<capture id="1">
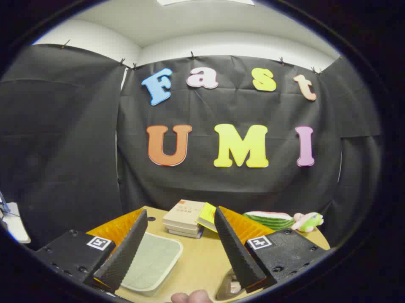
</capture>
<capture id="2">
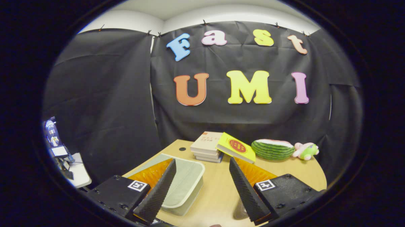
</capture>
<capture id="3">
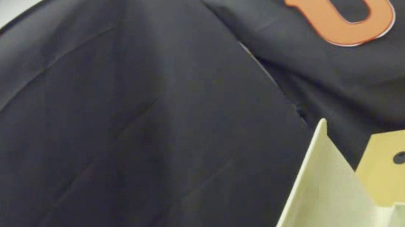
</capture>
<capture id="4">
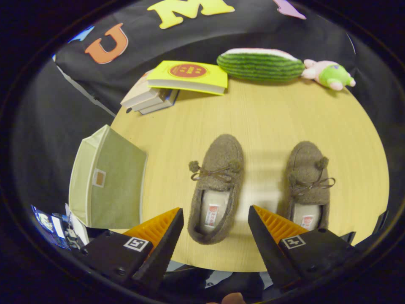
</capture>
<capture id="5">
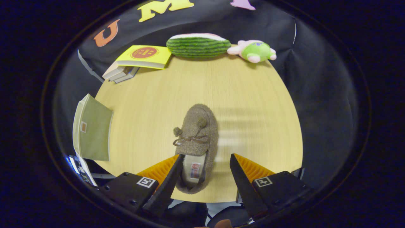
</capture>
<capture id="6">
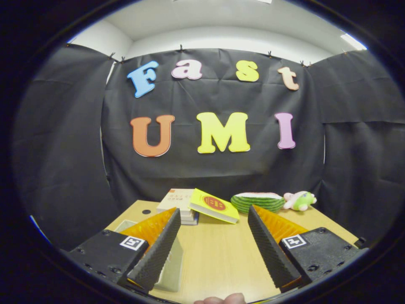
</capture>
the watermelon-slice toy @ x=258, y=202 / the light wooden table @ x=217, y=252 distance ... 14.3 in.
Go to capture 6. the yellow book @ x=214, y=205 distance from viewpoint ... 24.3 in.
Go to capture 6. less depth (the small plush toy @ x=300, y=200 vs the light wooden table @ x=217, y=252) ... The light wooden table.
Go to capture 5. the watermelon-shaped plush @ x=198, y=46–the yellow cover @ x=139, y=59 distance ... 10.9 in.
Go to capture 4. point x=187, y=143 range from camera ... 15.0 in.
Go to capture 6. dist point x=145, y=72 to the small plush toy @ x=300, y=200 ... 60.6 in.
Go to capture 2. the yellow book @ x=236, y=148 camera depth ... 22.5 in.
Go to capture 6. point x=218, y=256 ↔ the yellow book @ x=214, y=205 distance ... 11.6 in.
